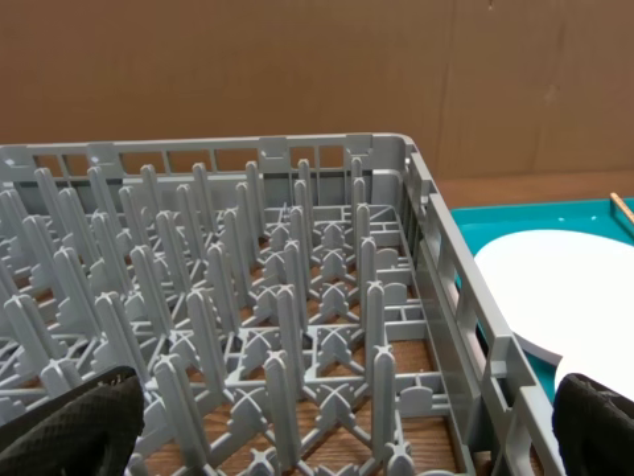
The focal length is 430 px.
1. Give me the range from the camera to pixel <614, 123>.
22.6 in.
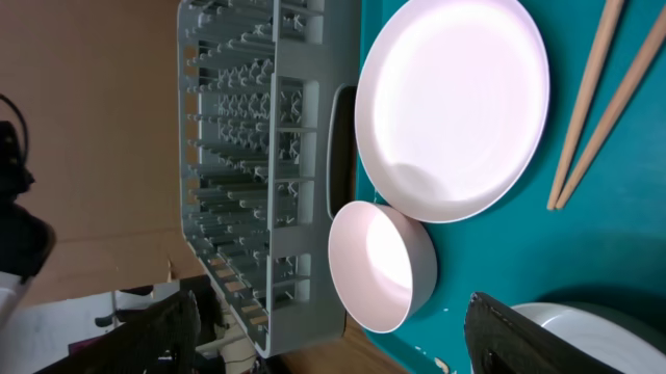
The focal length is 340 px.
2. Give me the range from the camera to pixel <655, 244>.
7.0 in.
